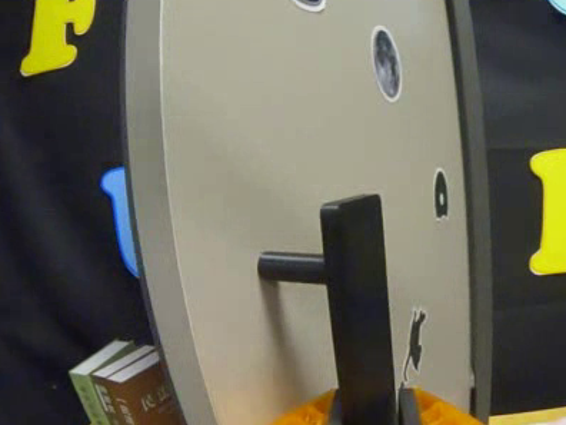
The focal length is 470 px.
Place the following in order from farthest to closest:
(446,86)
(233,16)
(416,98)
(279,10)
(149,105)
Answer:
(446,86) > (416,98) > (279,10) > (233,16) > (149,105)

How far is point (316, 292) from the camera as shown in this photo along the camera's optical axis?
180 mm

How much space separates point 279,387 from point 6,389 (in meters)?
1.040

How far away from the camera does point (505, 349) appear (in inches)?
37.58

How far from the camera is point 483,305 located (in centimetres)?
42.5

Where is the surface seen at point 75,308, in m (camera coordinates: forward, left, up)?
(0.874, 0.440, -0.227)

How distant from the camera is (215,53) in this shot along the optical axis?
13.8cm

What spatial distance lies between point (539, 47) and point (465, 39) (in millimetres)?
635

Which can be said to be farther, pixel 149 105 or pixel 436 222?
pixel 436 222

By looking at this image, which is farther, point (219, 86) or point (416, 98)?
point (416, 98)

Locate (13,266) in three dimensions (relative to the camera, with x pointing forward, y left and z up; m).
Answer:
(0.863, 0.586, -0.138)

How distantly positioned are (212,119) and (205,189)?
0.024 meters

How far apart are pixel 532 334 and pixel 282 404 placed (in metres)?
1.020

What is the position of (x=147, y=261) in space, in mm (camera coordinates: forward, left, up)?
(128, 39, -16)

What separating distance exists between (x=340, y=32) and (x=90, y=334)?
88.7 centimetres

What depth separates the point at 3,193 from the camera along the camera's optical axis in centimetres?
86.2

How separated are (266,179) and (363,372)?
79mm

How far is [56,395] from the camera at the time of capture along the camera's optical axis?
34.65 inches

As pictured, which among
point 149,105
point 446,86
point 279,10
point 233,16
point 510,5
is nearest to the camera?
point 149,105

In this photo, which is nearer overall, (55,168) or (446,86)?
(446,86)

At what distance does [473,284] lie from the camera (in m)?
0.422

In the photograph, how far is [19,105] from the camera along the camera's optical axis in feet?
2.815

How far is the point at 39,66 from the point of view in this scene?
2.794 ft
